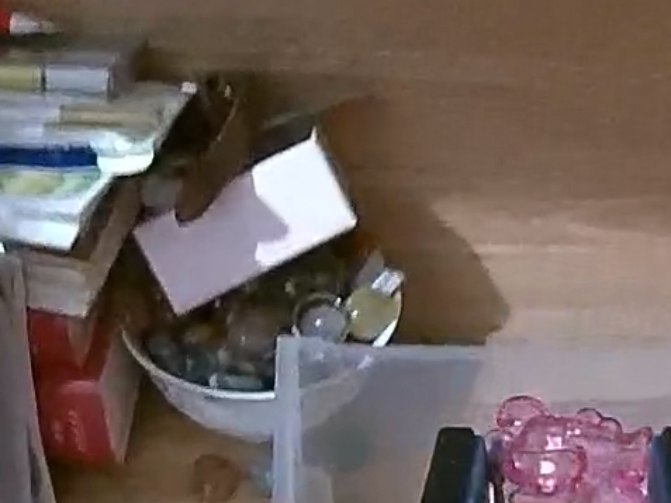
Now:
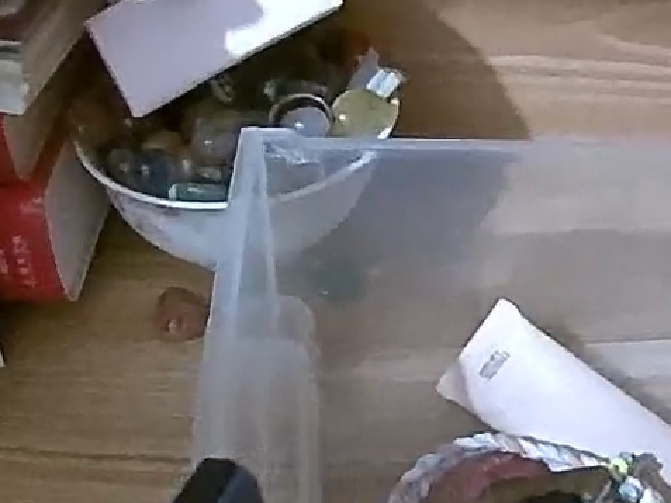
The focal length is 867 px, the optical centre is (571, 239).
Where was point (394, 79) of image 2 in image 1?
[396, 278]
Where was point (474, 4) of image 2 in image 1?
[463, 200]
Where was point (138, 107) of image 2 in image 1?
[180, 306]
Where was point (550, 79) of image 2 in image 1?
[529, 263]
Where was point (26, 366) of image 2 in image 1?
out of view
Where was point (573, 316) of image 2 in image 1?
hidden
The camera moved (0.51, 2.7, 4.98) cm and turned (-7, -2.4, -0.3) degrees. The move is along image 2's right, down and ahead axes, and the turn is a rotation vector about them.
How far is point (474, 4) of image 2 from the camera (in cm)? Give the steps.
Same point in image 1: (463, 200)
Lens distortion: too large to triangulate
Estimated depth ≈ 32.2 cm
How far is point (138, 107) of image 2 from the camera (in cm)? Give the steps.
Same point in image 1: (180, 306)
Lens distortion: too large to triangulate
Estimated depth ≈ 23.1 cm
